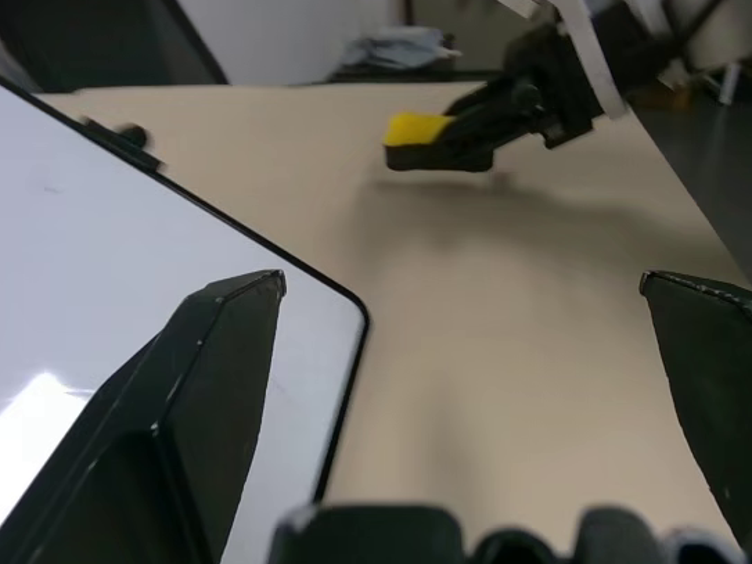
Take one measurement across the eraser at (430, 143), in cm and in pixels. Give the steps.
True size ≈ 5.5 cm
Opposite edges: (384, 143), (472, 143)
Apparent size = 472 - 384 = 88 px
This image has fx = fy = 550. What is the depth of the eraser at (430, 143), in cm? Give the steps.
Distance = focal length × true size / apparent size = 550 × 5.5 / 88 = 34.4 cm
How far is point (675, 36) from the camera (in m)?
0.259
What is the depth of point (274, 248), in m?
0.241
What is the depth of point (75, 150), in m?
0.205
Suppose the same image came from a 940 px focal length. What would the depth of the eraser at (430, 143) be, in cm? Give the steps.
Distance = focal length × true size / apparent size = 940 × 5.5 / 88 = 58.8 cm
